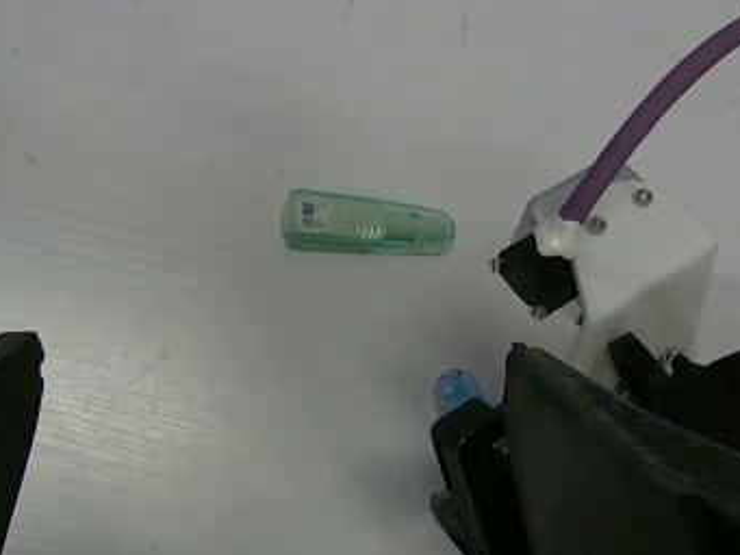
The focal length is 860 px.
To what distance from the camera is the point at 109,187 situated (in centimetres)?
38.6

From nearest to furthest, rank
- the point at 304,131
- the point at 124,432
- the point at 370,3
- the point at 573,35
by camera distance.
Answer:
the point at 124,432 < the point at 304,131 < the point at 370,3 < the point at 573,35

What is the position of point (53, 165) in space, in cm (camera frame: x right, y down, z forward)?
(-14.6, -5.1, 38.1)

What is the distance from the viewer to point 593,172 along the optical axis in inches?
10.29

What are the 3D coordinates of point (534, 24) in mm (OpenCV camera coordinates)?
(90, -138, 472)

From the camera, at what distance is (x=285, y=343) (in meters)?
0.392

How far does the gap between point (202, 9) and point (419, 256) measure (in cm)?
16.5

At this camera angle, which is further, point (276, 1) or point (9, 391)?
point (276, 1)

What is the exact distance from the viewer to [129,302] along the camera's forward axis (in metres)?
0.376

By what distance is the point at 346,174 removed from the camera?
420 millimetres

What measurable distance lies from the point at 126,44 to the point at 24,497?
0.707 feet

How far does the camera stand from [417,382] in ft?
1.328

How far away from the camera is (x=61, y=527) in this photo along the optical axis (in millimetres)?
347

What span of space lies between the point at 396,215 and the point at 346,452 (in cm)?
11.3

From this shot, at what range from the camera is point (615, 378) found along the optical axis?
26.5 centimetres

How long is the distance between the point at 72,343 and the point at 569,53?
0.304 meters

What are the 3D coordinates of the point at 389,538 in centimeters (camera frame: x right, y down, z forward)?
(0.8, 11.7, 38.4)

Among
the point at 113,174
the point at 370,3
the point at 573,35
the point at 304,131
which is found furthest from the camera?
the point at 573,35

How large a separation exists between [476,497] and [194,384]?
0.496ft

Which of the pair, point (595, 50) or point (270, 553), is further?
point (595, 50)

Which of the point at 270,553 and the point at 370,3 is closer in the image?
the point at 270,553

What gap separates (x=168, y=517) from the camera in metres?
0.359

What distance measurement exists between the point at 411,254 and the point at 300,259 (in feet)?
0.180
